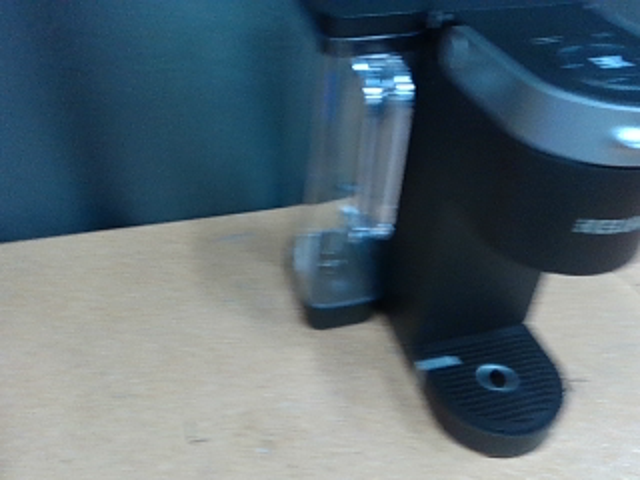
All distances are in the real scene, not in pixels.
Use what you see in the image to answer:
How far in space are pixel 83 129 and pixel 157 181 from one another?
95 mm

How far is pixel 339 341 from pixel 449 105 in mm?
262

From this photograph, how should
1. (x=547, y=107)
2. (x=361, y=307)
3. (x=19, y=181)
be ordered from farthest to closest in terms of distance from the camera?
(x=19, y=181) → (x=361, y=307) → (x=547, y=107)

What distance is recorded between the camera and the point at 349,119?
1.461 ft

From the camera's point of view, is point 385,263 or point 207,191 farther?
point 207,191

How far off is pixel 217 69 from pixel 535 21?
1.128 feet

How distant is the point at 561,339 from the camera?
603 millimetres

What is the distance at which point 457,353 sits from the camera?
1.778 feet

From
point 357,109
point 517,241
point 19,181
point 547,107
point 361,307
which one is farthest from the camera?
point 19,181

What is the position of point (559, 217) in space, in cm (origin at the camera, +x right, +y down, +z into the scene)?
(13.2, -1.3, 35.5)

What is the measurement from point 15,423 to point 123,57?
13.82 inches

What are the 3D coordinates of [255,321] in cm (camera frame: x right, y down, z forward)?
(-7.4, 8.1, 60.4)

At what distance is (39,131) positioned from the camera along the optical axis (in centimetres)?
63.8

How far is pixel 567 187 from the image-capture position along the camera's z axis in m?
0.34

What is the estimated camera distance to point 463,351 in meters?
0.54

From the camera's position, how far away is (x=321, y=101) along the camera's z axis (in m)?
0.45

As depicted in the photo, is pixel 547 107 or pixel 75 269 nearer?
pixel 547 107

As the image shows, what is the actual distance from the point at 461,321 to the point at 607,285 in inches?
8.83

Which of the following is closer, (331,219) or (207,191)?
(331,219)

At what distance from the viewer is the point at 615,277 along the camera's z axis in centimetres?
67.8

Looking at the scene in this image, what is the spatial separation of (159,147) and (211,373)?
0.874ft

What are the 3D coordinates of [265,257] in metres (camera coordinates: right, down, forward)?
(-0.073, 0.020, 0.681)

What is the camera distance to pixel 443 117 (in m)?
0.43
